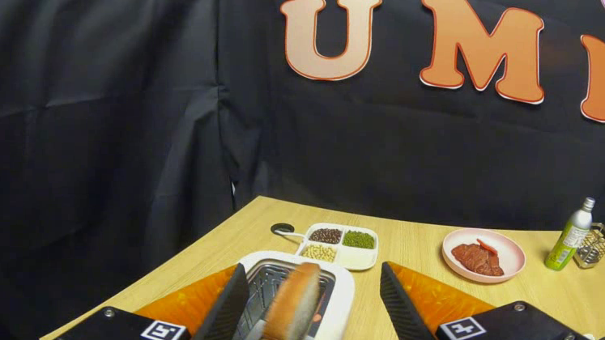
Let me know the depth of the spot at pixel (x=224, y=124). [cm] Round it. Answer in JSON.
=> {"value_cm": 92}
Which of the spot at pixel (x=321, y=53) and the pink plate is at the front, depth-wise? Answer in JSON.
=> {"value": "pink plate"}
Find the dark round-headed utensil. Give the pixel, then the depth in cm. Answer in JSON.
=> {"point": [283, 230], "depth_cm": 62}
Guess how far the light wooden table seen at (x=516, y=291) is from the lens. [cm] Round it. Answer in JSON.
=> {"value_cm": 34}
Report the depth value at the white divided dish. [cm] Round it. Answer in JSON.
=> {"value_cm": 53}
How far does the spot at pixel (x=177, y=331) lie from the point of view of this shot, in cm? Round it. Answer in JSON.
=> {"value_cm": 7}
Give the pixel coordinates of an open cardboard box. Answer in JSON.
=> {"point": null}
